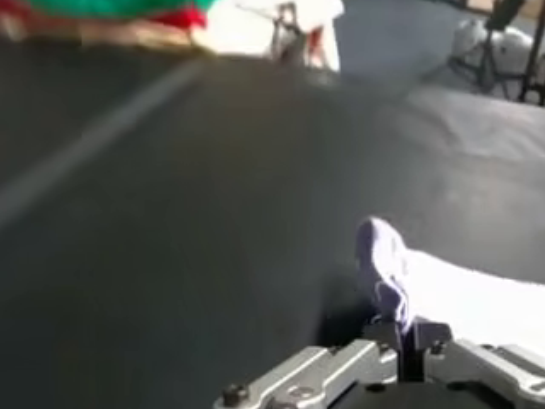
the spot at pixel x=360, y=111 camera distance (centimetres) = 51.3
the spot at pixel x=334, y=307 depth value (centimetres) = 28.0
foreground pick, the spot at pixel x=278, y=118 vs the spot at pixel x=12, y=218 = spot at pixel x=12, y=218
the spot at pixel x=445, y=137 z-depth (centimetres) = 47.6
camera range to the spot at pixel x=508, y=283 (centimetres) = 29.1
